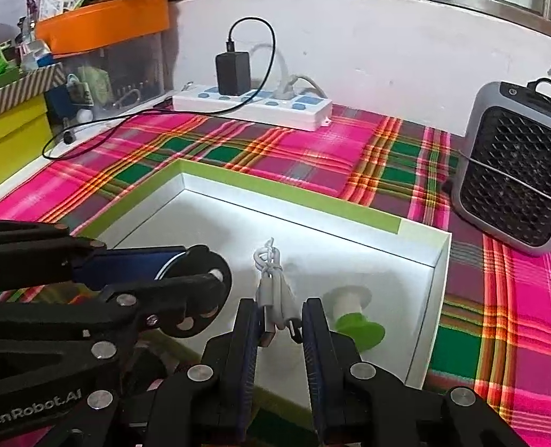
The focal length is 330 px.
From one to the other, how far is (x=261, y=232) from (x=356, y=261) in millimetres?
78

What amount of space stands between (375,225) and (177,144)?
0.914 ft

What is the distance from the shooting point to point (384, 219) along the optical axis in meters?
0.218

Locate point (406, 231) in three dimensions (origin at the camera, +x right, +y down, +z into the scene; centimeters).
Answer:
(9.0, 0.5, 21.4)

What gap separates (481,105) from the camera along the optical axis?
211 mm

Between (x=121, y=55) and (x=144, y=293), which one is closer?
(x=144, y=293)

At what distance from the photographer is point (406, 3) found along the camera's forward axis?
35.6cm

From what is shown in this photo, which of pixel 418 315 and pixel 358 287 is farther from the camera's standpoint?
pixel 358 287

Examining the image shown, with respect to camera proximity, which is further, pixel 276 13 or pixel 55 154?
pixel 276 13

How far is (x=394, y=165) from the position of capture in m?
0.345

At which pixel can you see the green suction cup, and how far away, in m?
[356,323], 0.160 m

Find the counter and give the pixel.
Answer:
(305, 157)

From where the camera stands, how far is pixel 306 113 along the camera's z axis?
0.403m

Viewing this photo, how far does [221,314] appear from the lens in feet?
0.649

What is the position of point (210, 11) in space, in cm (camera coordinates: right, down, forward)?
(-11.6, -38.2, 49.3)

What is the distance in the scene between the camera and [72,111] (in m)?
0.516

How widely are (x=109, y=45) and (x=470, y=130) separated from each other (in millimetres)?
518

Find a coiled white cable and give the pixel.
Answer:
[273, 291]

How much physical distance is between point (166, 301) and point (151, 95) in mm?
567

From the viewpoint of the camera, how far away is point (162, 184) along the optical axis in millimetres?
277
